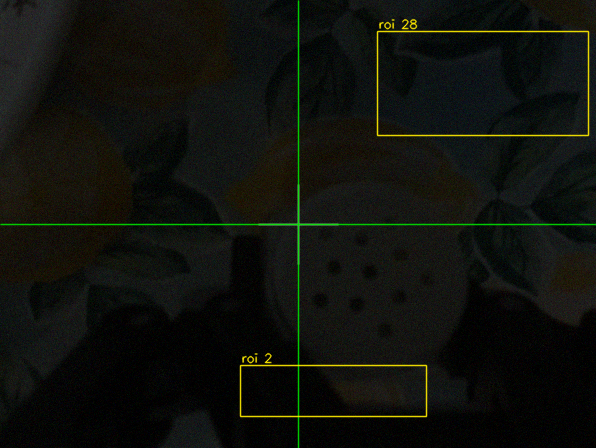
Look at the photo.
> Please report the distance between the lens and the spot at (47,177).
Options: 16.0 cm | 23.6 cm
23.6 cm
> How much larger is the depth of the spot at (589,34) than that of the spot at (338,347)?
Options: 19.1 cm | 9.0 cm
9.0 cm
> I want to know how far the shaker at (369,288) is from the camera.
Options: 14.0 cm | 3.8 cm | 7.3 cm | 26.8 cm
14.0 cm
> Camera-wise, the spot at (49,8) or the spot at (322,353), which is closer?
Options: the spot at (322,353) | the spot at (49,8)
the spot at (322,353)
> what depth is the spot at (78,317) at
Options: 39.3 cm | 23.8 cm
23.8 cm
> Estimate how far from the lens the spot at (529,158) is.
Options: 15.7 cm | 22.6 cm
22.6 cm
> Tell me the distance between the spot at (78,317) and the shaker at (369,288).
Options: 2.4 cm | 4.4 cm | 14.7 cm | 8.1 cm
14.7 cm
